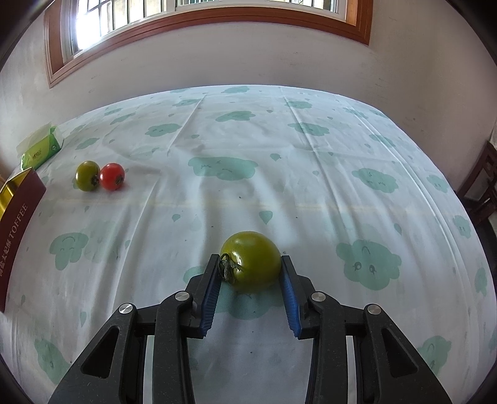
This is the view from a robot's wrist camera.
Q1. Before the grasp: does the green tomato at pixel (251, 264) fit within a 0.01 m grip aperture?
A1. no

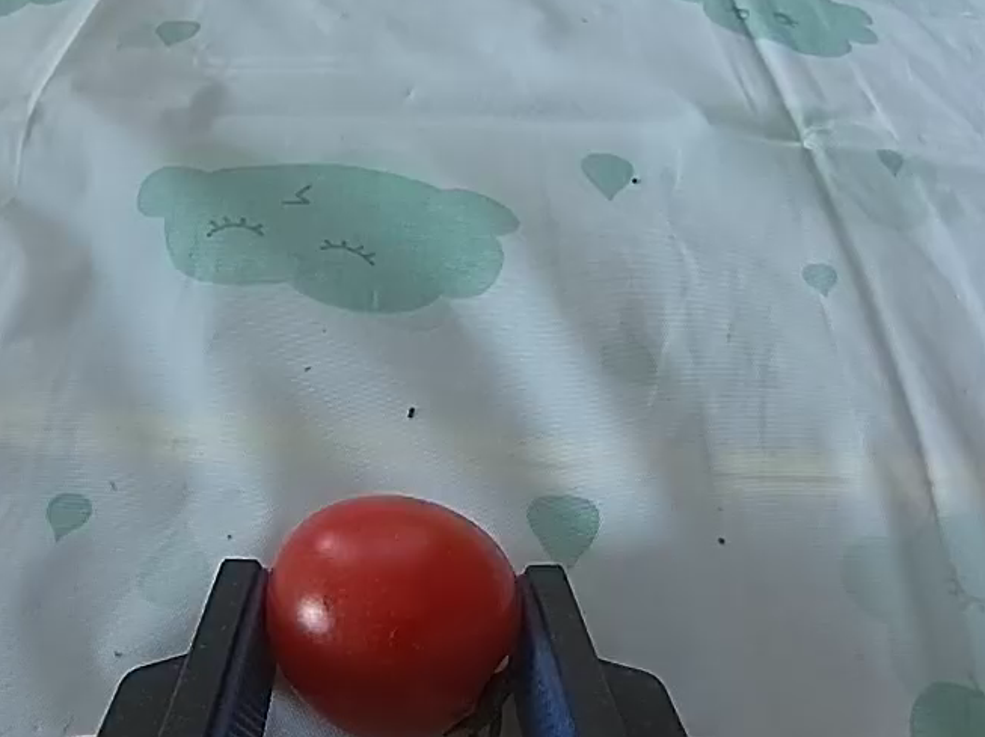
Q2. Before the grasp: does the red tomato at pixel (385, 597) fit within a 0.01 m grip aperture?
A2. no

